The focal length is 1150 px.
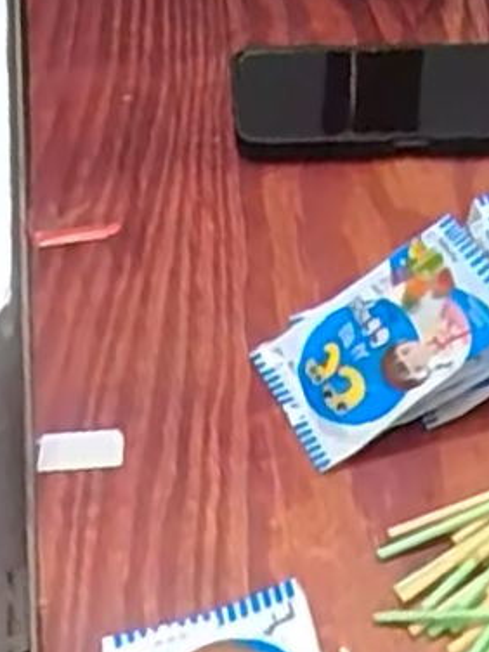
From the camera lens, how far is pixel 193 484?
456mm

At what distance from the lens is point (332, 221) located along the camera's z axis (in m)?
0.558

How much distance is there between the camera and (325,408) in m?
0.473

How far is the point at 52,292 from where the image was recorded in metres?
0.530

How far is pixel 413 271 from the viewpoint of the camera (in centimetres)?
47.9

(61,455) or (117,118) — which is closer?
(61,455)

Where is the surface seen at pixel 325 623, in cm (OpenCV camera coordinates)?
(2.9, 10.5, 41.8)

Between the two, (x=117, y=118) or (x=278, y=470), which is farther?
(x=117, y=118)

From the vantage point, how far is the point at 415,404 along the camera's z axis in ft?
1.503

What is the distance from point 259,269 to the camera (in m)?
0.532

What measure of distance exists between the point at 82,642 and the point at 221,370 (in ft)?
0.406

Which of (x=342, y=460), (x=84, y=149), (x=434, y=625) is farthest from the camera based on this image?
(x=84, y=149)

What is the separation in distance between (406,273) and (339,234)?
78mm

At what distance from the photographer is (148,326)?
0.506m

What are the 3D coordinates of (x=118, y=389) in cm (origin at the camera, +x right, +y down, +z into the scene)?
(-5.2, 2.6, 49.0)

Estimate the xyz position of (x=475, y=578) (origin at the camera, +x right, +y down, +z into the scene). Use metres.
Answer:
(0.084, 0.092, 0.422)

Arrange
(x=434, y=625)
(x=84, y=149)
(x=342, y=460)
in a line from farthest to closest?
(x=84, y=149) → (x=342, y=460) → (x=434, y=625)

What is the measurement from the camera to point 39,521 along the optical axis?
0.451m

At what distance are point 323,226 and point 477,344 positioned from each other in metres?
0.128

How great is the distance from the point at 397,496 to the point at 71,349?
15.5 cm

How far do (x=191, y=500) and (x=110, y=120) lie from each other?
0.233m

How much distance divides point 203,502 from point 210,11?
0.325m

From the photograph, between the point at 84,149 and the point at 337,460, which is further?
the point at 84,149
